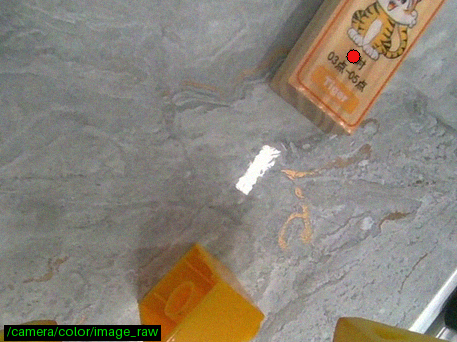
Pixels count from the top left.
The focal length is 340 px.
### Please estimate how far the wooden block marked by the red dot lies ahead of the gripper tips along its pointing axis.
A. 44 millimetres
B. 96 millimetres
A

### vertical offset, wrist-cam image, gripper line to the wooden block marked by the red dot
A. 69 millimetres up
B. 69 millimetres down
A

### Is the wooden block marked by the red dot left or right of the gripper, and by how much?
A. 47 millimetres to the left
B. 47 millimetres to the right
B

